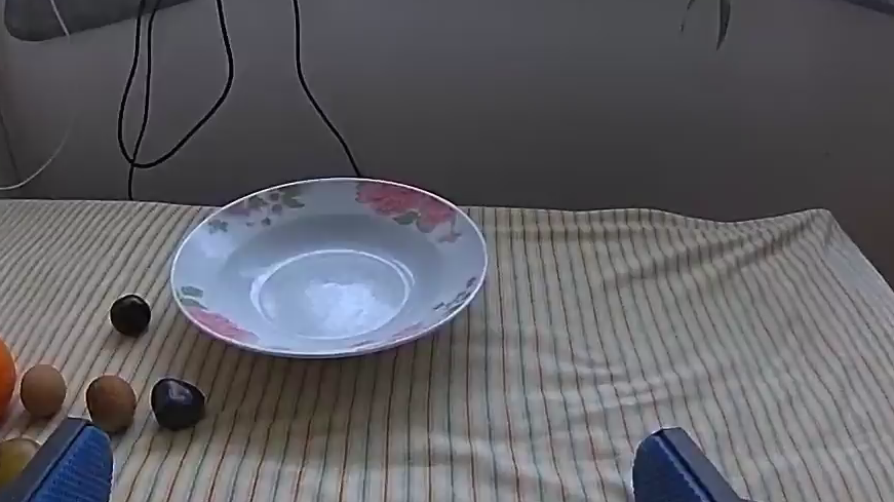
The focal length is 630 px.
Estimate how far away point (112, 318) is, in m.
0.35
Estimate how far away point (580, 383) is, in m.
0.30
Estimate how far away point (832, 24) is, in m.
0.46
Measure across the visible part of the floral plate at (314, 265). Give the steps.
Physical size ≈ 17.8 cm
Edges: (170, 279), (487, 256)
Size in pixels = sqrt((487 - 170)^2 + (279 - 256)^2) = 318 px
